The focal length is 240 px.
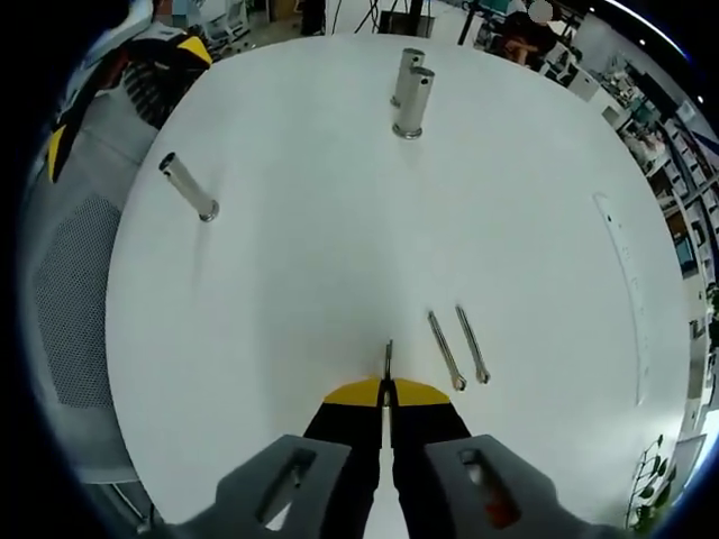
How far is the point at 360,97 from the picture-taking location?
20.0cm

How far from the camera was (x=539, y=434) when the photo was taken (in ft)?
0.380

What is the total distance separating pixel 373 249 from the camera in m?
0.147

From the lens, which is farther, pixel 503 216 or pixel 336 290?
pixel 503 216

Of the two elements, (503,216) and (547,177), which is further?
(547,177)

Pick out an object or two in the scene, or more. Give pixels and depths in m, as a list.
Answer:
- cotter pin (388, 357): 0.128 m

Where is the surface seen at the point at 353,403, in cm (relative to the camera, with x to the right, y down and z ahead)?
(-0.8, 5.1, 8.4)

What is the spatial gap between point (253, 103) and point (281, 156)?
11.9 centimetres

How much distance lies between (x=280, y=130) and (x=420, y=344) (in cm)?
21.1

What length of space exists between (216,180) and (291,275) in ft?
0.383

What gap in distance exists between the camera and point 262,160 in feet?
0.540

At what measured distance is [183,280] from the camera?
0.130 metres

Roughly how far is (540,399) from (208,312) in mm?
239

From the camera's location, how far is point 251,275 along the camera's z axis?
13.6cm

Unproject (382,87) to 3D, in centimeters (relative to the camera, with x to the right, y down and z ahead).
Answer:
(0.9, -21.6, 21.1)

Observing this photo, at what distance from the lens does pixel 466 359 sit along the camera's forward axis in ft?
0.431

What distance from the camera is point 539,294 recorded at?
14.9cm

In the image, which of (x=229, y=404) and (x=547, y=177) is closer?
(x=229, y=404)
